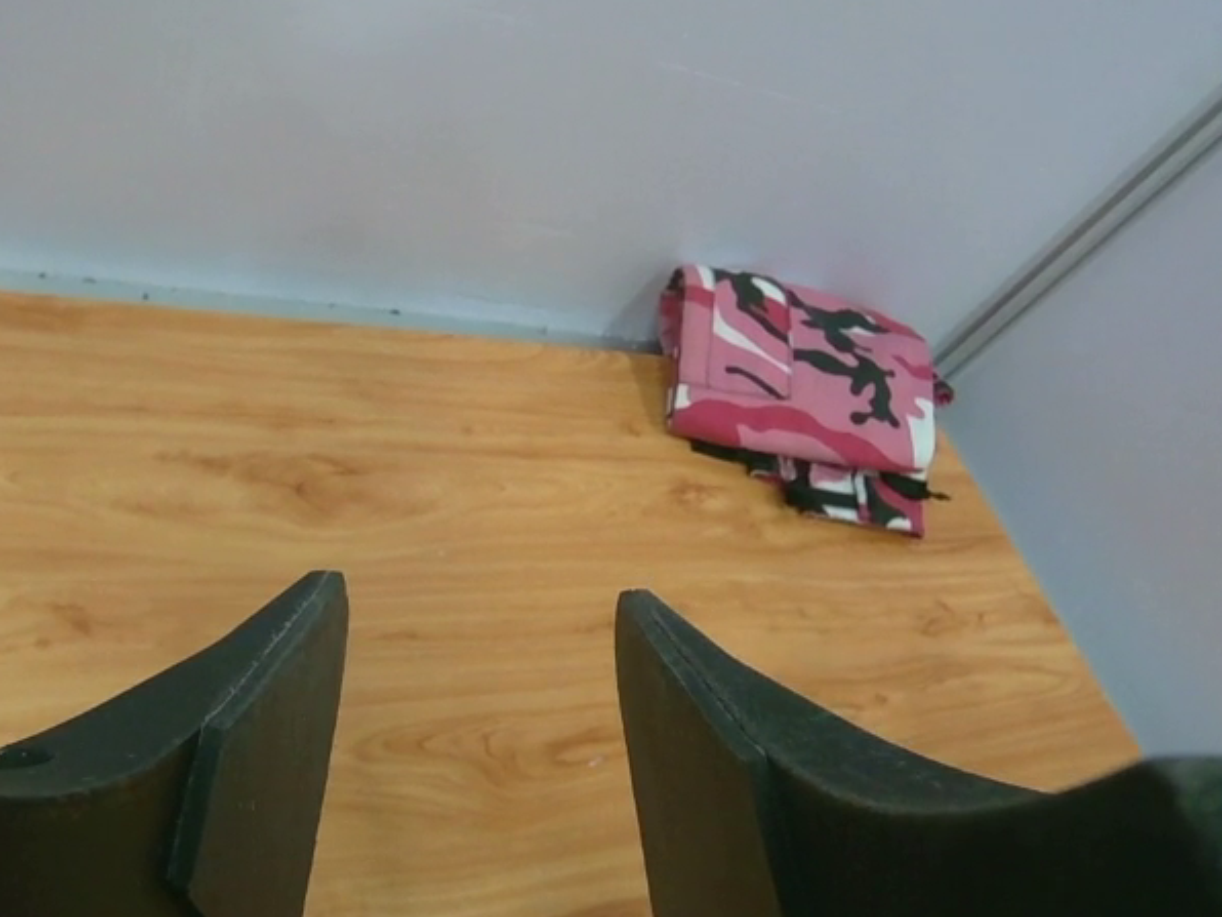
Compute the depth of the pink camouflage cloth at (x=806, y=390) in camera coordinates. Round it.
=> approximately 74 cm
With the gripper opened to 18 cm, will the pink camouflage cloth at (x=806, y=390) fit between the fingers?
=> no
